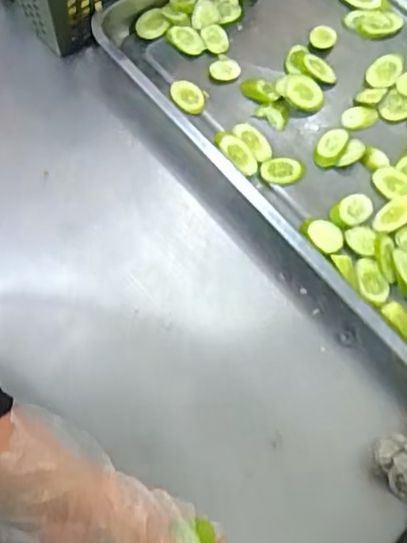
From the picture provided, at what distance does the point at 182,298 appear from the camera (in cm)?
63.3

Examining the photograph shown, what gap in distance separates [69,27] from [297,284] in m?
0.39

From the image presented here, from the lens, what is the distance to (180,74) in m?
0.73

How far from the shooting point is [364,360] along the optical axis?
0.63 m

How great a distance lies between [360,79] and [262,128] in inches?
5.23

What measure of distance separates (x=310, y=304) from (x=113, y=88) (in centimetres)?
32.8

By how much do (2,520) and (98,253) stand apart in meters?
0.31

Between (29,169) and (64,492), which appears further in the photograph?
(29,169)

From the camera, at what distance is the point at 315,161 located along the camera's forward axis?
698 mm

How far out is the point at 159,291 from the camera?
635mm

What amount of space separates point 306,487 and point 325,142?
349 mm

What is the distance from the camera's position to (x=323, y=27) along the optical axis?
2.454 feet

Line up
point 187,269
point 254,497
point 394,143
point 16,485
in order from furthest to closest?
point 394,143
point 187,269
point 254,497
point 16,485

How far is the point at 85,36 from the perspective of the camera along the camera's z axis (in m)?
0.71

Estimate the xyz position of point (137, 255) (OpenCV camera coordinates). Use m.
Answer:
(-0.069, -0.018, 0.645)

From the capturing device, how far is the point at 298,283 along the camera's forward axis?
0.65 m

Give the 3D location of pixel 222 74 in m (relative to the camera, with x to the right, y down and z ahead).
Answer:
(0.022, -0.230, 0.713)

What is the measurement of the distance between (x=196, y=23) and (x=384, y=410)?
470 mm

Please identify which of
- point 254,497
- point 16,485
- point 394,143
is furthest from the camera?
point 394,143

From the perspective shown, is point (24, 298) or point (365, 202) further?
point (365, 202)

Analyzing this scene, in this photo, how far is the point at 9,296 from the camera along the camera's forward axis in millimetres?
611

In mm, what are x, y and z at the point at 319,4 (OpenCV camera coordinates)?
(146, -336, 772)

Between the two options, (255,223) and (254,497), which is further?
(255,223)
